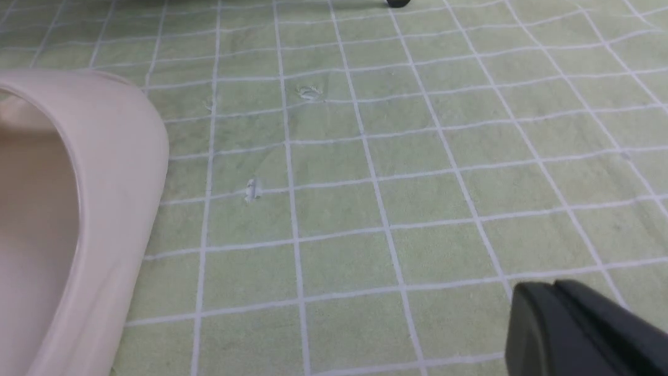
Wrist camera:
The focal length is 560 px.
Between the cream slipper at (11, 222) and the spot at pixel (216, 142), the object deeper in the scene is the spot at pixel (216, 142).
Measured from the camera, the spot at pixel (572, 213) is 31.2 cm away.
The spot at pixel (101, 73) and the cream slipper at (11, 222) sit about 17.4 cm from each other.
